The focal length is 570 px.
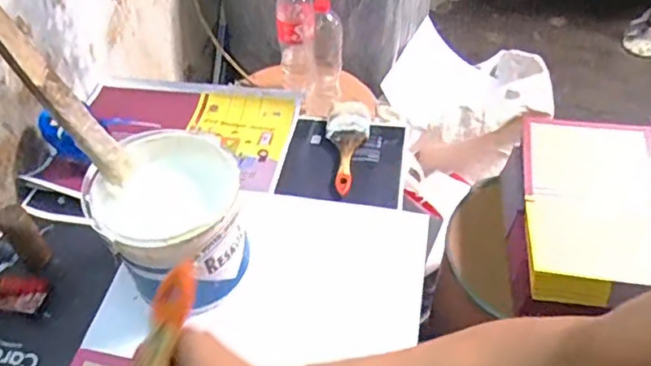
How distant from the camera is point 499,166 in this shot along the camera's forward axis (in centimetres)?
163.6

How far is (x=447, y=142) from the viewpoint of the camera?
1.53 meters

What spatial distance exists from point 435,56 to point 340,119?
768mm

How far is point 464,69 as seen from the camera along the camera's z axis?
5.746 ft

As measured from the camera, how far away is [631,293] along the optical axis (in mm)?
922

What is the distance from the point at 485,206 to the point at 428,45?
632 mm

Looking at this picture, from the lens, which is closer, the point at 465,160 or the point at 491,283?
the point at 491,283

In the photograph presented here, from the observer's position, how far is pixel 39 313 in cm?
81.0

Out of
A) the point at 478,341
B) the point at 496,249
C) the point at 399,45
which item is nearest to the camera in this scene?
the point at 478,341

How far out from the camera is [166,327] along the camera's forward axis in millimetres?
452

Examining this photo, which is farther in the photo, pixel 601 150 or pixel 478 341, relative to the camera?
pixel 601 150

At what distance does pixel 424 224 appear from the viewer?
36.07 inches

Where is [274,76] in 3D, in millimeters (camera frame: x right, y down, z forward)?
(-128, -267, 1444)

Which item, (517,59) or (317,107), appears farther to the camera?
(517,59)

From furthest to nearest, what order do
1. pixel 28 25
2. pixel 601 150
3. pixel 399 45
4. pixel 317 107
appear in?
pixel 399 45 → pixel 317 107 → pixel 601 150 → pixel 28 25

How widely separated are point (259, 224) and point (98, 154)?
12.78 inches

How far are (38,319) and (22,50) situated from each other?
15.64 inches

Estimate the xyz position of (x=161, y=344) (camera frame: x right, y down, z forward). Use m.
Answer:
(-0.129, 0.127, 0.452)

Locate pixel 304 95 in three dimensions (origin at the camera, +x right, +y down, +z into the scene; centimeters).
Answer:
(-4.9, -20.8, 136.6)

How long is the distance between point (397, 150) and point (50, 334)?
0.61 metres

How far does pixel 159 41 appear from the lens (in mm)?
1432

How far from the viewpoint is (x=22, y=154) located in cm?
96.4

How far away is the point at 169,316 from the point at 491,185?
0.94m
